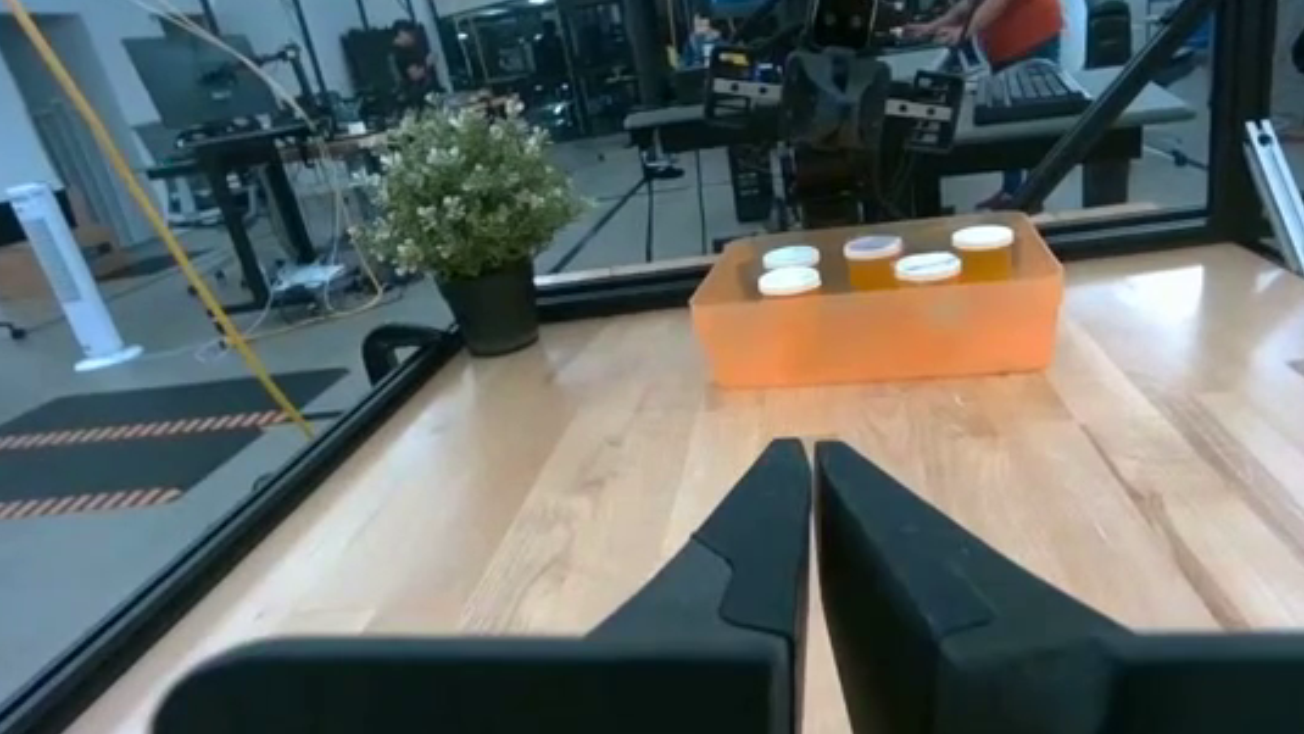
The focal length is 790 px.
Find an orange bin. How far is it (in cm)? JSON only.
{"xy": [839, 335], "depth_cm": 53.5}
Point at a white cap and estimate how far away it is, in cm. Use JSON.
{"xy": [790, 281], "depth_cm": 56.8}
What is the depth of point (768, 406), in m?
0.539
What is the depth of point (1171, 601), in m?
0.318
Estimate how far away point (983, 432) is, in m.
0.463
